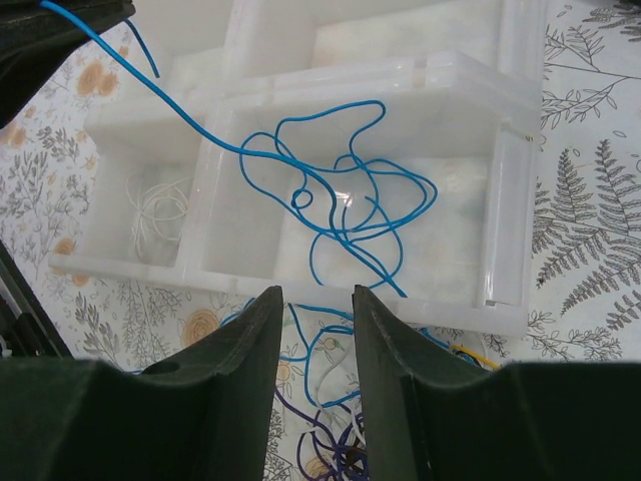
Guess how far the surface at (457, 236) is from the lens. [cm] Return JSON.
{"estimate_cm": 24.4}
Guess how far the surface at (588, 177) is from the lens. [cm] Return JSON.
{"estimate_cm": 22.2}
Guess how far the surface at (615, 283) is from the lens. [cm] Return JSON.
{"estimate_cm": 20.6}
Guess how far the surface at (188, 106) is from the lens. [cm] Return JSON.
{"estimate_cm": 26.1}
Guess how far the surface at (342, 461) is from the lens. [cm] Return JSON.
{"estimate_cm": 24.4}
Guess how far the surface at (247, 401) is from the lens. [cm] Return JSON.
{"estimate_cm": 7.8}
